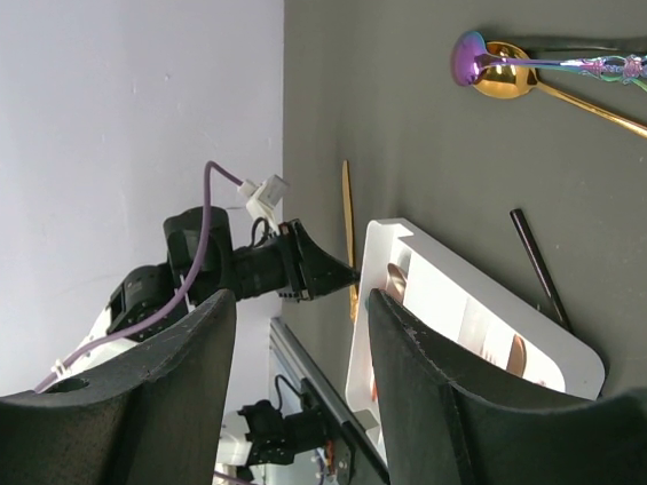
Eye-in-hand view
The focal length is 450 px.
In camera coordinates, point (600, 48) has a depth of 28.0 centimeters.
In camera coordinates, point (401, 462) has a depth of 9.8 centimeters.
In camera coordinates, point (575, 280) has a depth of 31.5 centimeters.
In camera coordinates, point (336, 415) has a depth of 71.1 centimeters.
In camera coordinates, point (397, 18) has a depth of 47.1 centimeters.
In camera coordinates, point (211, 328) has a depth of 10.7 centimeters.
